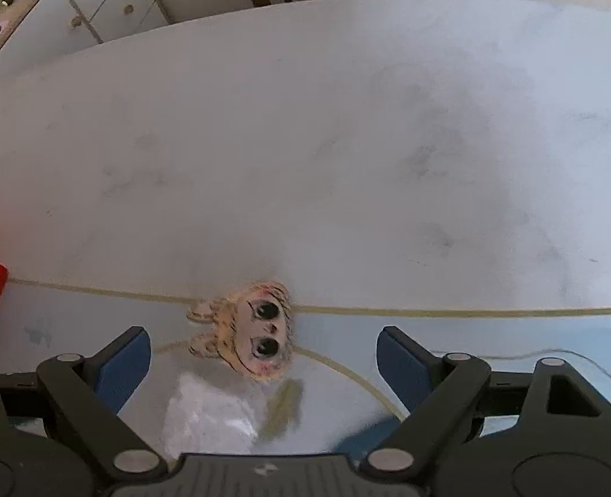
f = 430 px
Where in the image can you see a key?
I can't tell, because I don't see any key.
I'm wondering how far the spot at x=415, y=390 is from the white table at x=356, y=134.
Somewhere around 20.8 centimetres.
